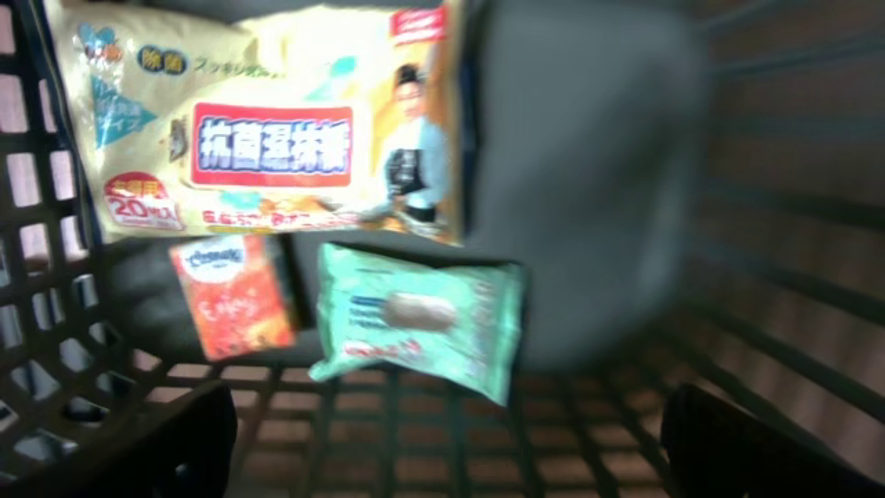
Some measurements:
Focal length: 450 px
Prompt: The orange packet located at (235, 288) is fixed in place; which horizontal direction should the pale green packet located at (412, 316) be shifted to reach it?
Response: left

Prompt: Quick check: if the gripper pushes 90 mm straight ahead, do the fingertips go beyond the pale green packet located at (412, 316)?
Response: no

